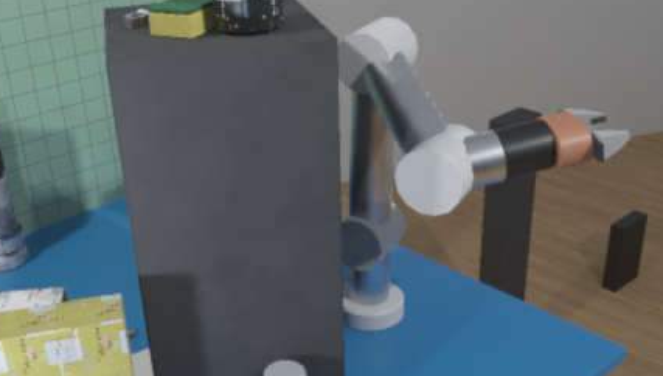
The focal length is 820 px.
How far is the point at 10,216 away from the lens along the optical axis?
1495 millimetres

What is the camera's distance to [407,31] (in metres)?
1.181

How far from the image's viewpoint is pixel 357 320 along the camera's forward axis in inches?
51.72

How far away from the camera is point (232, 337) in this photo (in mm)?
1020

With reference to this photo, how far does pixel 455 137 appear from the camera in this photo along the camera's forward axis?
1030 mm

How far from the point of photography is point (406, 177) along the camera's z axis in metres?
1.020

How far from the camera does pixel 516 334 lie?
1307 mm

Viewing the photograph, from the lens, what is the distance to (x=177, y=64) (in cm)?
86.4

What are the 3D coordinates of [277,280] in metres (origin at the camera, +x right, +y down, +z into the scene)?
(-0.066, 0.113, 1.003)

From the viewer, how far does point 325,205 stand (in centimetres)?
97.7

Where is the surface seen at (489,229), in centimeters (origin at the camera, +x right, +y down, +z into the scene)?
(47.6, 12.5, 252.7)

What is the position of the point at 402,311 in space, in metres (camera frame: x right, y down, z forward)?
(0.116, 0.201, 1.348)
